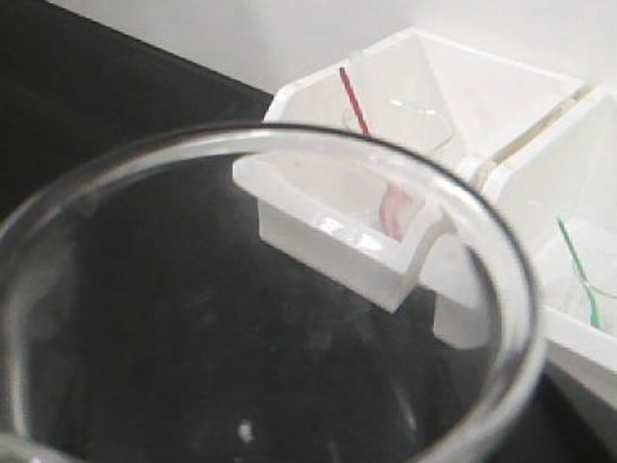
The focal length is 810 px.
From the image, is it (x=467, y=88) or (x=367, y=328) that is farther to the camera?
(x=467, y=88)

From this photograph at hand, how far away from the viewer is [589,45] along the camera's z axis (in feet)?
2.029

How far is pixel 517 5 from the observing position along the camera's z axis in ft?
2.092

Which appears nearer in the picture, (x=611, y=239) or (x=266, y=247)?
(x=266, y=247)

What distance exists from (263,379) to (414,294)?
0.027 meters

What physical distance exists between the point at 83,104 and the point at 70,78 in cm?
6.1

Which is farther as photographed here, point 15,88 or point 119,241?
point 15,88

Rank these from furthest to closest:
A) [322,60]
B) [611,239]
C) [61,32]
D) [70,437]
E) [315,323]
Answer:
[61,32]
[322,60]
[611,239]
[315,323]
[70,437]

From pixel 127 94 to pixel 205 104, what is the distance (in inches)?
3.06

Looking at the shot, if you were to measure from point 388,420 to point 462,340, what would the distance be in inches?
0.96

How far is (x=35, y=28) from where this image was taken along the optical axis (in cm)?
90.4

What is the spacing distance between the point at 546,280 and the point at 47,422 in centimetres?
50.9

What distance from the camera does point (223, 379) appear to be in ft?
0.415

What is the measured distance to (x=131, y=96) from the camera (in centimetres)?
78.5

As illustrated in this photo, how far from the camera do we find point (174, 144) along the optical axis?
121 mm

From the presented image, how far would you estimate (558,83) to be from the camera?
63.6cm

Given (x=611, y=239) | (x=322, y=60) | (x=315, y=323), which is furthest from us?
(x=322, y=60)

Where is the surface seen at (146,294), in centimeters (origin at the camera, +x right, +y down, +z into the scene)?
(-2.4, 0.9, 12.0)

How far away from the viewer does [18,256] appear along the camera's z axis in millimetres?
104

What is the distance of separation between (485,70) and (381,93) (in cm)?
9.0

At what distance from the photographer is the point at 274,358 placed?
0.421 ft

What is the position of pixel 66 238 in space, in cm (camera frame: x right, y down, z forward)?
(-3.2, 0.1, 10.8)

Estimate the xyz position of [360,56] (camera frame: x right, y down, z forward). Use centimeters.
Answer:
(4.0, -13.6, 63.2)
